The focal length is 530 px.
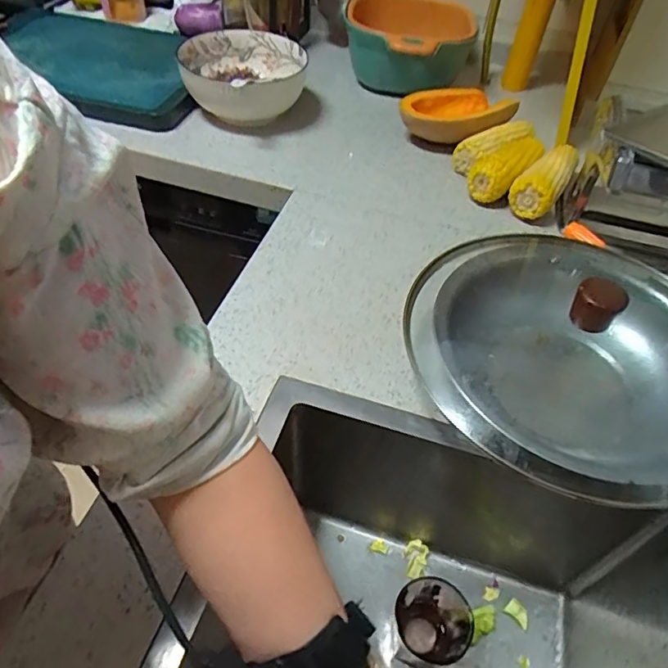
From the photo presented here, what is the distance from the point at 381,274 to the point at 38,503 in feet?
1.517

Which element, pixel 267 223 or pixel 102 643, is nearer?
pixel 102 643

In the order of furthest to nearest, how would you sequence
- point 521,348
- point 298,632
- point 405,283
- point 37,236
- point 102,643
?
point 405,283
point 521,348
point 102,643
point 298,632
point 37,236

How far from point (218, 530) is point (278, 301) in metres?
0.345

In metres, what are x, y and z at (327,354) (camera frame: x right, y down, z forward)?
(-0.006, 0.022, 0.560)

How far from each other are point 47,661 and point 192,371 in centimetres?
24.3

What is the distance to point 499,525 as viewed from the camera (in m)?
0.685

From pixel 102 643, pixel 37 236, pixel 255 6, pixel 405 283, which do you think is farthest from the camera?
pixel 255 6

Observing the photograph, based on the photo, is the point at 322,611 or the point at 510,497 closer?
the point at 322,611

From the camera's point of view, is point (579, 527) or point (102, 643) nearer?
point (102, 643)

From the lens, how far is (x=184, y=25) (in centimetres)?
107.9

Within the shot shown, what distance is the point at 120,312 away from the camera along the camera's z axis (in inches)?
9.93

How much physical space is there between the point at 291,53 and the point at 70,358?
868mm

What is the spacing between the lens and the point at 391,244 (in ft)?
2.375

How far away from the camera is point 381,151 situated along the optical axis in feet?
3.017

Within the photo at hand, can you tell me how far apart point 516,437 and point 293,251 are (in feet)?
1.230

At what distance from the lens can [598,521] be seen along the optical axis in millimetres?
569

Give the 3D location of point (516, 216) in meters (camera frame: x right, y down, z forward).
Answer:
(0.260, -0.167, 0.754)

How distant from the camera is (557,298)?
601 millimetres

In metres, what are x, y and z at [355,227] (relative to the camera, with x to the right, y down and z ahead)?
(0.030, -0.147, 0.737)

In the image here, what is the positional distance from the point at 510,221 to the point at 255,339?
1.387 ft

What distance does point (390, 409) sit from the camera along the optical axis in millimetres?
519

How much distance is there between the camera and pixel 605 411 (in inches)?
21.14
